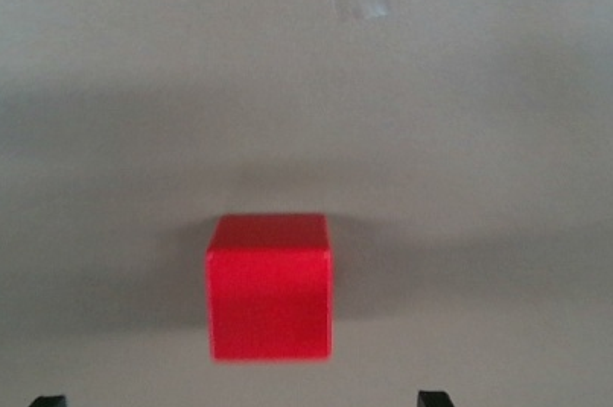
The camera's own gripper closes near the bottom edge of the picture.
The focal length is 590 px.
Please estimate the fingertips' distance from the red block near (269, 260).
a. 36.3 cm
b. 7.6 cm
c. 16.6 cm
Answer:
b. 7.6 cm
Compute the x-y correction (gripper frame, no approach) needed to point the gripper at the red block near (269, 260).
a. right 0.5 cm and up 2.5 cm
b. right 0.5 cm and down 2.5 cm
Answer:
a. right 0.5 cm and up 2.5 cm
